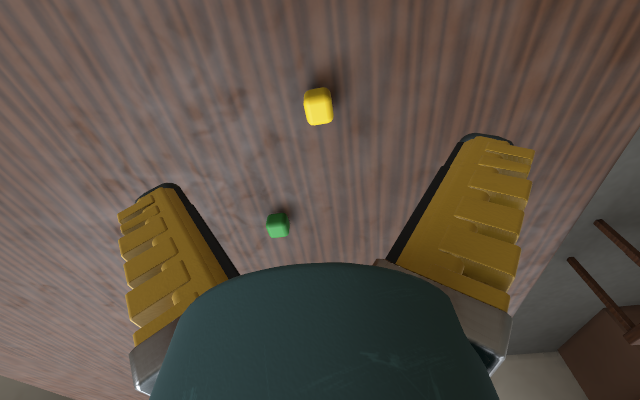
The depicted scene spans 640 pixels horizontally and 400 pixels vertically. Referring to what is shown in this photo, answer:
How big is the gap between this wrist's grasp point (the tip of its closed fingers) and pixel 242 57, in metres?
0.16

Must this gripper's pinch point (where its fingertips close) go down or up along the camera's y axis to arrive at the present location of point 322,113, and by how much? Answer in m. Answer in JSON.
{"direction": "up", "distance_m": 0.068}

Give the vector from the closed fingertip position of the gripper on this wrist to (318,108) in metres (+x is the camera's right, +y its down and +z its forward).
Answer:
(0.000, -0.071, 0.105)

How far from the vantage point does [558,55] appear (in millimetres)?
224

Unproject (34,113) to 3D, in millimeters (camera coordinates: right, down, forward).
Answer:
(-266, -80, 248)

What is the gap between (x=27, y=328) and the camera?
1.763 feet

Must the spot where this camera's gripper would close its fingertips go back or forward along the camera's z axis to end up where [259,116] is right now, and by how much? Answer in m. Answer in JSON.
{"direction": "forward", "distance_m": 0.136}

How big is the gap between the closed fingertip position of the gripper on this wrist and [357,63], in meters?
0.16

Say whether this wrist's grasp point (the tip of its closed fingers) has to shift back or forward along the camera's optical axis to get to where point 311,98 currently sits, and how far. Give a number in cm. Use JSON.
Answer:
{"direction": "forward", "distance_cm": 10.2}

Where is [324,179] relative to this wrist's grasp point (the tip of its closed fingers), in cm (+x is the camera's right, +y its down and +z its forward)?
(0.6, -1.8, 18.6)

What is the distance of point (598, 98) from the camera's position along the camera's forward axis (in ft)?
0.81

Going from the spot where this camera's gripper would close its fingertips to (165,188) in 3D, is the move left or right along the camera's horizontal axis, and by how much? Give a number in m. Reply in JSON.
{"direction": "left", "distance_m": 0.062}

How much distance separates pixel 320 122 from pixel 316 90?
0.03 m

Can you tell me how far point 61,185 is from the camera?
30.3 centimetres

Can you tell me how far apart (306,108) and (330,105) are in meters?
0.02

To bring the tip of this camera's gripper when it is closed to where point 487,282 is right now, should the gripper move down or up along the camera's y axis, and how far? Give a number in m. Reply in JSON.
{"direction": "down", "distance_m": 0.024}

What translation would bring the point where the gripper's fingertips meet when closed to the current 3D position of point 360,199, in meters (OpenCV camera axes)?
(0.051, 0.005, 0.207)

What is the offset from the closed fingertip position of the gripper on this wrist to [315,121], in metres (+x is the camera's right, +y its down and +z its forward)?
(-0.003, -0.063, 0.113)

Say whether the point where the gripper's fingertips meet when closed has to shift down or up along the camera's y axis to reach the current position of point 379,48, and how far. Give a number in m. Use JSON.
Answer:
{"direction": "up", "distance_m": 0.118}

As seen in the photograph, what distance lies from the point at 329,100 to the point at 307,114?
0.87 inches
